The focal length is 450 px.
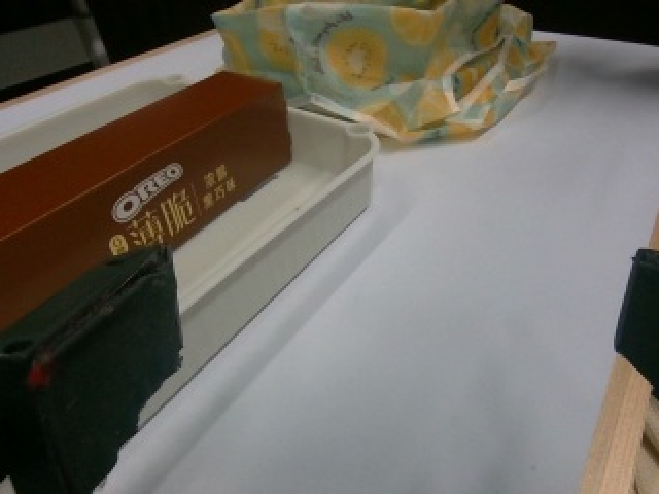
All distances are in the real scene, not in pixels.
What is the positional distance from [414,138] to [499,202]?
0.08 m

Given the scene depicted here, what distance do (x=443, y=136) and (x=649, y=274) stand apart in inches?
10.51

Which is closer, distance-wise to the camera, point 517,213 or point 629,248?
point 629,248

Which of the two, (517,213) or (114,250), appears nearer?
(114,250)

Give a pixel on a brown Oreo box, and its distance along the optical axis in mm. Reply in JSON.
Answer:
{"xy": [106, 206], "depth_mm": 203}

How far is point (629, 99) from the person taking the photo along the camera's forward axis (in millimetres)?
365

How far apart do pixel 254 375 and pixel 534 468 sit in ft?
0.36

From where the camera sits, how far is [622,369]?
0.576 ft

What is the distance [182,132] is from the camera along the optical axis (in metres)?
0.23

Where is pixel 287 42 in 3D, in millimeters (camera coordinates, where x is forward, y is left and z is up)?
(302, 28, 138)

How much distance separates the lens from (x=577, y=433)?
0.16 meters

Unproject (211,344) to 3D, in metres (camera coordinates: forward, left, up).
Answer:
(0.189, 0.049, -0.041)

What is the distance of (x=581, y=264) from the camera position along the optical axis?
22.3 centimetres

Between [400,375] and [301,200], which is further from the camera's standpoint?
[301,200]

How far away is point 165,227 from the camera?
235mm

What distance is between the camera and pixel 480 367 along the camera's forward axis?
0.18 m

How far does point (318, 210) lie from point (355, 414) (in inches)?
3.76

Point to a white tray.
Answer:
(332, 175)

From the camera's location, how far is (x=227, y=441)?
0.547ft
